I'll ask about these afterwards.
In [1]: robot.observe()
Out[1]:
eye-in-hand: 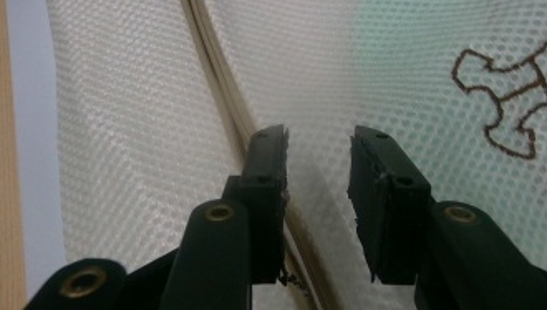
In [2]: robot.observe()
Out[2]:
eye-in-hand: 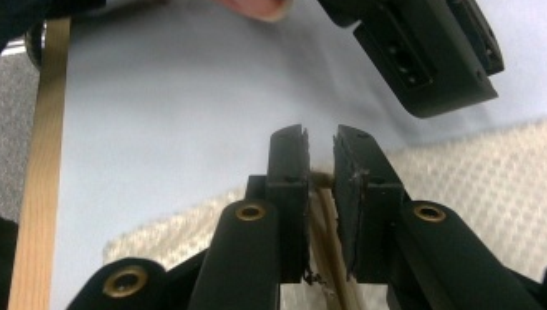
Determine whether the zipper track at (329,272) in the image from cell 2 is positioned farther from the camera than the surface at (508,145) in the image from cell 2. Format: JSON {"answer": false}
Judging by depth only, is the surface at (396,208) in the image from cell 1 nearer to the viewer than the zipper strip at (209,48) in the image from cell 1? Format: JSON {"answer": true}
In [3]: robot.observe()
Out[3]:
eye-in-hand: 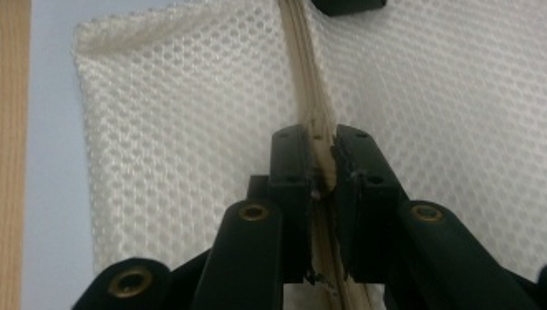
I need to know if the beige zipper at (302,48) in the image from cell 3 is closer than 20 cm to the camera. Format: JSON {"answer": true}
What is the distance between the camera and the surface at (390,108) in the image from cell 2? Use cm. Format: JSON {"answer_cm": 14.7}
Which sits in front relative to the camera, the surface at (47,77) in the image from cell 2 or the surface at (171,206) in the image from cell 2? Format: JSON {"answer": "surface at (171,206) in the image from cell 2"}
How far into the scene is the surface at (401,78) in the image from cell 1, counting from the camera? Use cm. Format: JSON {"answer_cm": 14.3}
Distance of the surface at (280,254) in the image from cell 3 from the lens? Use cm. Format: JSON {"answer_cm": 6.1}
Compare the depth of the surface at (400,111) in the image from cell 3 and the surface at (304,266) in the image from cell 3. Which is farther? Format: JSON {"answer": "surface at (400,111) in the image from cell 3"}
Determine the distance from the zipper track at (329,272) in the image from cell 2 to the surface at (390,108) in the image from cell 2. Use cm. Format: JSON {"answer_cm": 7.7}
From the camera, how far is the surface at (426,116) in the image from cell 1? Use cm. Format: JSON {"answer_cm": 13.1}
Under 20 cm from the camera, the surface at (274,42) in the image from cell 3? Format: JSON {"answer": true}
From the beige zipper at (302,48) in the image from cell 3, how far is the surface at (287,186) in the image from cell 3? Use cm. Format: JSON {"answer_cm": 7.0}
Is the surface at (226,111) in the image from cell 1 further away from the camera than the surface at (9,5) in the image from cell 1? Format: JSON {"answer": false}
